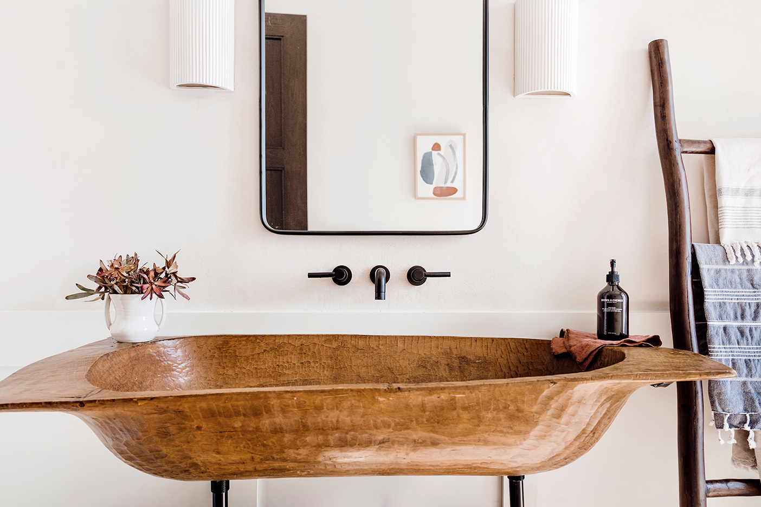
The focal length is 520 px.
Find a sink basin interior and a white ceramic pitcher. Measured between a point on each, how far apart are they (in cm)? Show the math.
Sink basin interior: at (327, 361), depth ≈ 133.2 cm
White ceramic pitcher: at (133, 318), depth ≈ 121.8 cm
Gap across the image ≈ 46.1 cm
Depth gap = 133.2 − 121.8 = 11.4 cm
Distance = √(gap across the image² + depth gap²) = √(46.1² + 11.4²) = 47.5 cm
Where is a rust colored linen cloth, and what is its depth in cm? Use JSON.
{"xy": [593, 345], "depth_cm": 117.3}
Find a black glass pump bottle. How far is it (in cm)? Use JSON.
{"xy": [612, 309], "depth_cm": 125.9}
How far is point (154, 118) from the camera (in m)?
1.436
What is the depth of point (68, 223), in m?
1.429
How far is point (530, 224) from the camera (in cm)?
146.4
